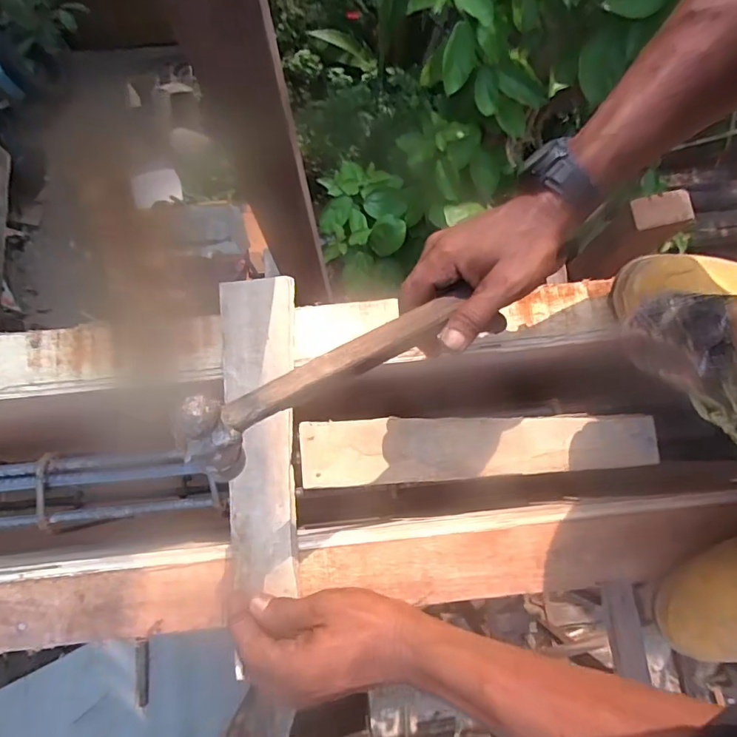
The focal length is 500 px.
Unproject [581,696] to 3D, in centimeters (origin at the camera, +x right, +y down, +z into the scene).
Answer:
(11.7, 18.0, 27.4)

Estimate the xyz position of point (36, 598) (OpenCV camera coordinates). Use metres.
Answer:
(-0.287, 0.199, 0.432)

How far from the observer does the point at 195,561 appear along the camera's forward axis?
17.32 inches

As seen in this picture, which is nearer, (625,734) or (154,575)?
(625,734)

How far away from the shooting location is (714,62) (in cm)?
30.8

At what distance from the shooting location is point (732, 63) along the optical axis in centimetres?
31.0

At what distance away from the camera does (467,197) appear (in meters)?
1.392

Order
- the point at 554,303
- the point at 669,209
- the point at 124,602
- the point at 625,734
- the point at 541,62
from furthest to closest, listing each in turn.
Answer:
the point at 541,62 → the point at 669,209 → the point at 554,303 → the point at 124,602 → the point at 625,734

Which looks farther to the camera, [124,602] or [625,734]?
[124,602]

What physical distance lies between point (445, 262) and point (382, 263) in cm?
116.8

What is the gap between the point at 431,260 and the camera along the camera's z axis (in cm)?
35.8

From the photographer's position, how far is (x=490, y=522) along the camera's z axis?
44.9 cm

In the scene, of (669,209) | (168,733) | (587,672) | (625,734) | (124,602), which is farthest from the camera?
(168,733)

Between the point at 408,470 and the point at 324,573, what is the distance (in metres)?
0.120

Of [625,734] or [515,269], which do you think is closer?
[625,734]

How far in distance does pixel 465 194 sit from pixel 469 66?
1.082ft

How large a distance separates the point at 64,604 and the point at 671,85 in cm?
60.7

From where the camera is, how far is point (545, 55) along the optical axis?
116.5 cm

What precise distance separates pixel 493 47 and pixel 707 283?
2.977ft

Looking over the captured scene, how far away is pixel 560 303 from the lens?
0.490 metres

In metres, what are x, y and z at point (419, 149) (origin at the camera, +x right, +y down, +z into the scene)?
(0.126, -0.543, 1.240)

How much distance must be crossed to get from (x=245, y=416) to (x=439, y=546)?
23.1cm

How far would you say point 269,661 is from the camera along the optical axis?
337mm
